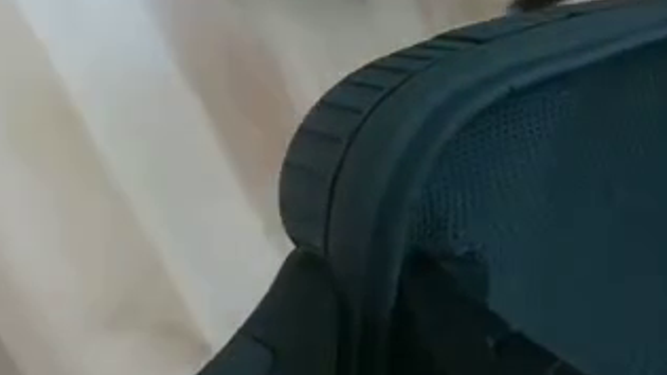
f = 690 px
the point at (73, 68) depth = 0.26 metres.
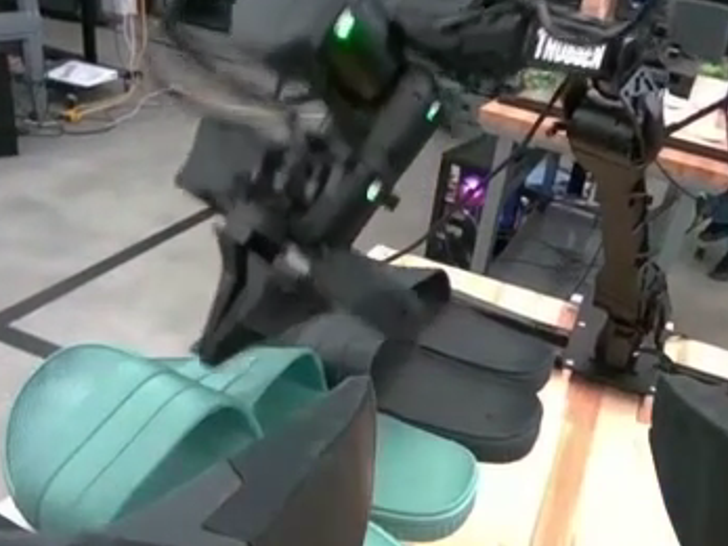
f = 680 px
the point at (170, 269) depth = 2.64 metres.
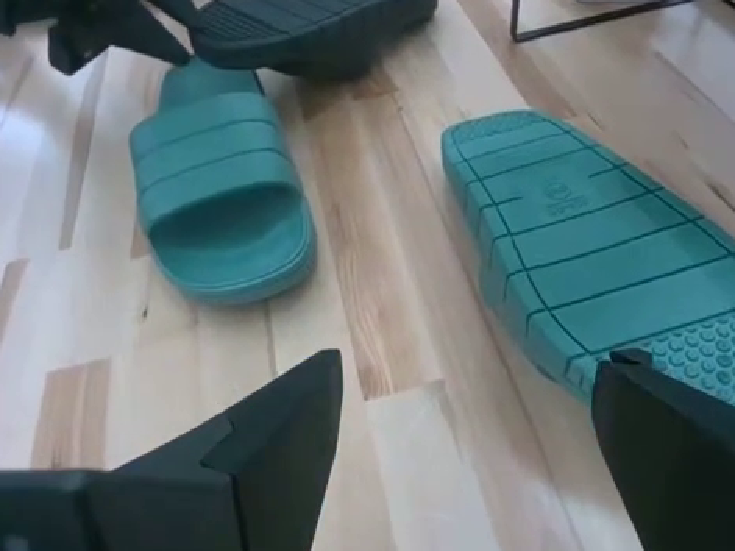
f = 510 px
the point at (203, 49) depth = 0.38 metres.
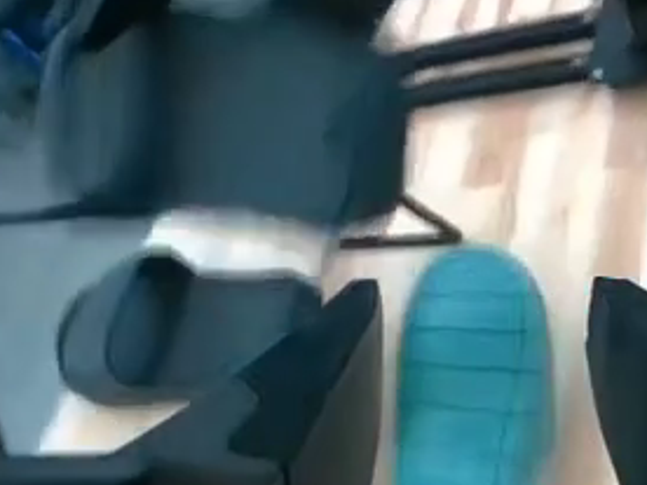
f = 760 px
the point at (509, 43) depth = 0.73 metres.
